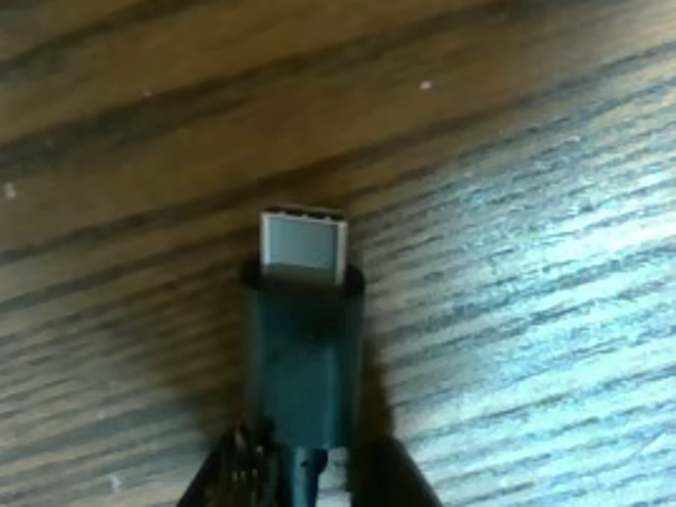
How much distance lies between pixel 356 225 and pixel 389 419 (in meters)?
0.026

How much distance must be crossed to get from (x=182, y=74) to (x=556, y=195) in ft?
0.122

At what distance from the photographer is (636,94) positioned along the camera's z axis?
0.242 ft

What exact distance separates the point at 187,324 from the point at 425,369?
26 millimetres

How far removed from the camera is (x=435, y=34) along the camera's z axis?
0.070m

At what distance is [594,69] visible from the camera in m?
0.072

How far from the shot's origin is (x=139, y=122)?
0.245 feet

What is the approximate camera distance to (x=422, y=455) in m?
0.099

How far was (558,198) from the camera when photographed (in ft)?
0.262

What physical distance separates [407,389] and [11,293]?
1.73 inches

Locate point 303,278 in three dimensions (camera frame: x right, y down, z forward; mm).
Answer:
(-3, 2, 83)

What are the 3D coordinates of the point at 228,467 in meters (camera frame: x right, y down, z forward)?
(-0.011, 0.021, 0.083)

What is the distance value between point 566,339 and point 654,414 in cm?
1.6

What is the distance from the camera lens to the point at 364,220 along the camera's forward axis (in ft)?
0.266

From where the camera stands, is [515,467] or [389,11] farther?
[515,467]

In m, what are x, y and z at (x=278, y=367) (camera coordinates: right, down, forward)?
(-0.006, 0.012, 0.086)

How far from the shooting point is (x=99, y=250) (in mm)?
83

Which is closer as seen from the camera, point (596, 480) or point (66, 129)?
point (66, 129)

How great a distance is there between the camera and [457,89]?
73 mm

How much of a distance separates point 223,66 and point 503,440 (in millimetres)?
55
